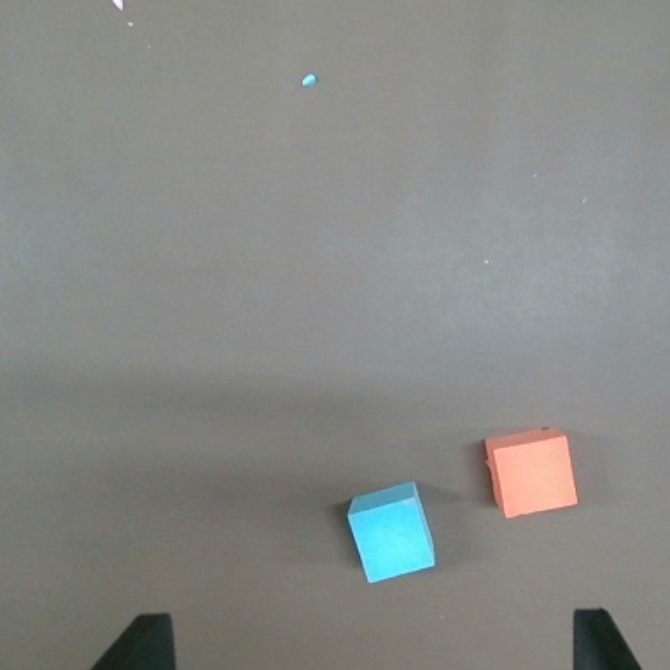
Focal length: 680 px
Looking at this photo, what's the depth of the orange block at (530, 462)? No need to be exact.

22 inches

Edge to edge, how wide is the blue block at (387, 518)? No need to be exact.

2 inches

